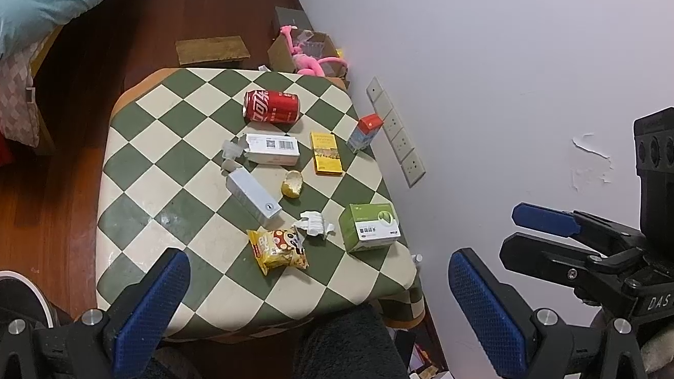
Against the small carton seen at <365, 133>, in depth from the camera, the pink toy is farther.
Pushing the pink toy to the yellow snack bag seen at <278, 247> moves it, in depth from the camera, closer
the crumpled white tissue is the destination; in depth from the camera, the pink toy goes closer
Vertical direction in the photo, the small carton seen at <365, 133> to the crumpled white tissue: down.
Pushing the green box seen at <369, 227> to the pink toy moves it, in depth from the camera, farther
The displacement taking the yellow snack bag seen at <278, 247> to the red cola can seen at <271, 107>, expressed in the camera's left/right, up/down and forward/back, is 4 cm left, 24 cm up and 16 cm forward.
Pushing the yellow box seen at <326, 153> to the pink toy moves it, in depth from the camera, farther
